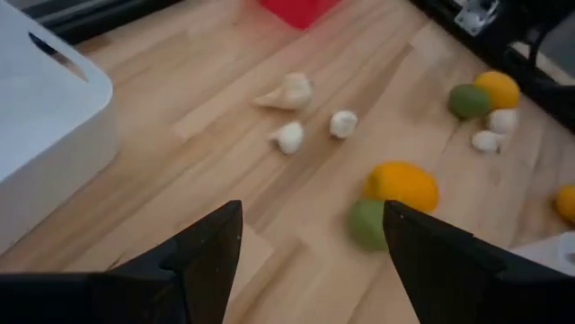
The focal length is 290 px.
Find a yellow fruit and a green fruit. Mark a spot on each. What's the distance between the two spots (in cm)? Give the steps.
Yellow fruit: at (398, 181), depth ≈ 29.4 cm
Green fruit: at (366, 211), depth ≈ 27.8 cm
Difference in the image plane ≈ 4.7 cm
Depth difference = 29.4 − 27.8 = 1.6 cm
Straight-line distance = √(difference in the image plane² + depth difference²) = √(4.7² + 1.6²) = 5.0 cm
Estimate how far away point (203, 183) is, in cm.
28.0
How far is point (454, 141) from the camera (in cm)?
41.8
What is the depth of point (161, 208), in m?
0.258
